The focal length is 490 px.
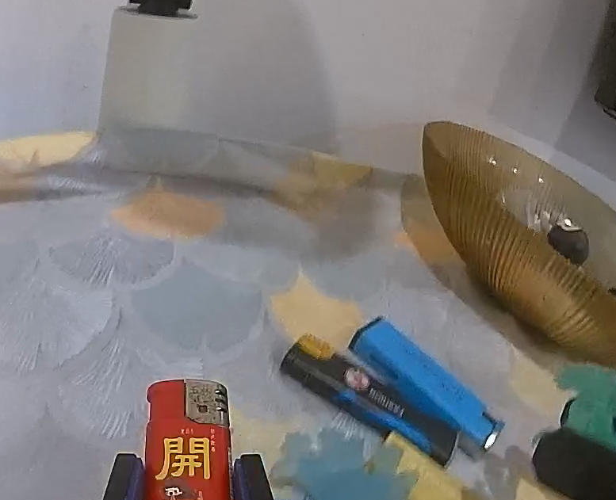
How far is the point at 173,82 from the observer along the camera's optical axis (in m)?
0.239

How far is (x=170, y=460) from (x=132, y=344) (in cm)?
7.4

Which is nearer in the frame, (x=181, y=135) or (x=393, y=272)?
(x=181, y=135)

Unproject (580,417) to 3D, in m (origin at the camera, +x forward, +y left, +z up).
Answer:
(0.131, -0.090, -0.046)

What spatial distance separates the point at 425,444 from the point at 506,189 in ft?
0.999

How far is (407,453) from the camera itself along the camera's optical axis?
0.564 feet

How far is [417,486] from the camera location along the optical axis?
162mm

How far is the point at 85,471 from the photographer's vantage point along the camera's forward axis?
0.131m

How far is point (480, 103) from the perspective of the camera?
1.407 feet

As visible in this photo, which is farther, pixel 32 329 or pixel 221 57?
pixel 221 57

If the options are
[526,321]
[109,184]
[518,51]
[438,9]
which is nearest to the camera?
[109,184]

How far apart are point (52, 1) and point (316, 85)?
19.8 centimetres

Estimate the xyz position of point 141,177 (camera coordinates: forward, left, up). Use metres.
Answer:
(0.245, 0.085, 0.040)

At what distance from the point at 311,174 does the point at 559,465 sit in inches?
9.31

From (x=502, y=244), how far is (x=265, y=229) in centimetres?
13.2

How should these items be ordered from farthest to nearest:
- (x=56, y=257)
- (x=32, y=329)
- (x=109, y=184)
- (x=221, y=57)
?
(x=221, y=57), (x=109, y=184), (x=56, y=257), (x=32, y=329)

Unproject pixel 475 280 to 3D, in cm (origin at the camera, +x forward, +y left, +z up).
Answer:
(33.2, -11.9, -1.7)

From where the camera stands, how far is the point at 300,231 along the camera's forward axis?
28.5 centimetres

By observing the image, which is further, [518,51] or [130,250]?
[518,51]

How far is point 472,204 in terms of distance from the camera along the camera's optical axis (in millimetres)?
273

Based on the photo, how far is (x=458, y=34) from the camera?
380 mm

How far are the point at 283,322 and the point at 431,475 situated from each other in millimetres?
94

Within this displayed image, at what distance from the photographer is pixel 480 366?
0.250 m
